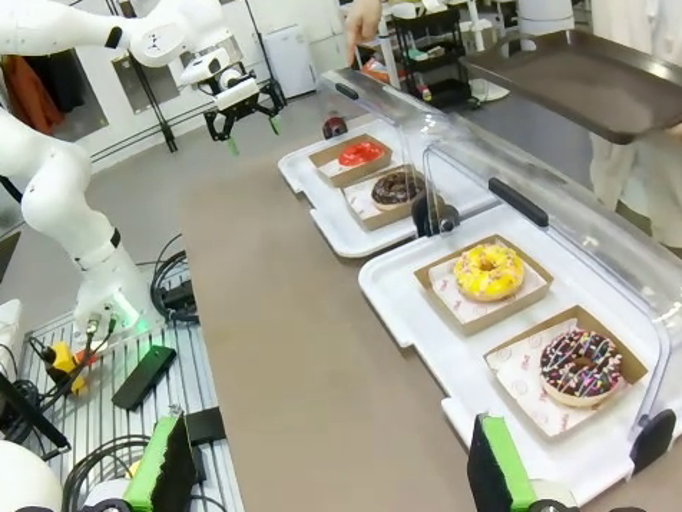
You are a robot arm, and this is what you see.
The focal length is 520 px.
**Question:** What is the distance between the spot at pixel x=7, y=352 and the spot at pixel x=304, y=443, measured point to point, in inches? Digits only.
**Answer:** 34.6

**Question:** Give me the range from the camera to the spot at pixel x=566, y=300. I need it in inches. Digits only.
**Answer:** 24.6

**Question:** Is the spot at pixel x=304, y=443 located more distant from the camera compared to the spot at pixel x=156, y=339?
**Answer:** No

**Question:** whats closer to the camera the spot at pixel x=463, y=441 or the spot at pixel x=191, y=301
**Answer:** spot at pixel x=463, y=441

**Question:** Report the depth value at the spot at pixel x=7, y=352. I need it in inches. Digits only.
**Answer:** 40.7

